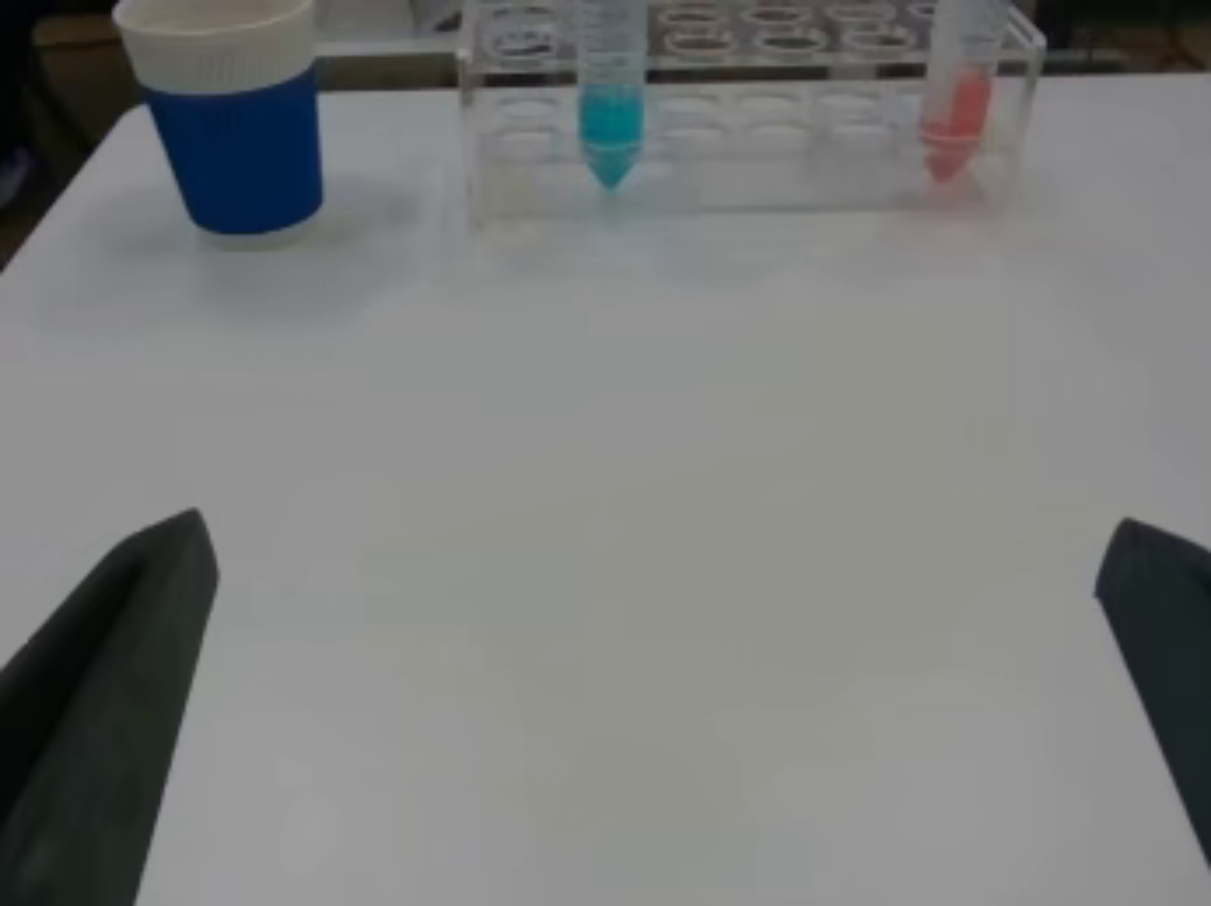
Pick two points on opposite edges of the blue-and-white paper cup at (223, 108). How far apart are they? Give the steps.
Real size: about 6.4 cm
Edge pixels: (153, 112), (317, 105)
Size in the image = sqrt((317 - 153)^2 + (112 - 105)^2) = 164 px
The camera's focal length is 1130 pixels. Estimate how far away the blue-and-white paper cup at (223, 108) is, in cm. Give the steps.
Distance from the camera = focal length * real size / size in the image = 1130 * 6.4 / 164 = 44.1 cm
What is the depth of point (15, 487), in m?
0.368
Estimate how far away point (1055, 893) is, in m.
0.252
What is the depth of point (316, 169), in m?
0.488
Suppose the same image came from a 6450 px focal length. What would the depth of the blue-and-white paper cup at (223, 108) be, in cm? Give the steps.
Distance from the camera = focal length * real size / size in the image = 6450 * 6.4 / 164 = 251.7 cm
